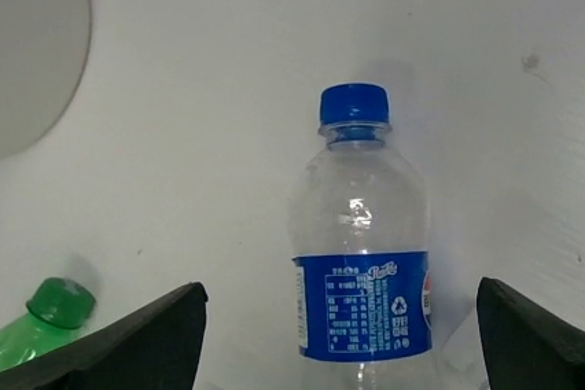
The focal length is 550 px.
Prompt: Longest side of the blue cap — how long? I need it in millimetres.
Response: 28 mm

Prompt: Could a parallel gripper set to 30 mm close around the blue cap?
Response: yep

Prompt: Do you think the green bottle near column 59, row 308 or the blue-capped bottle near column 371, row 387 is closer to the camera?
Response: the blue-capped bottle

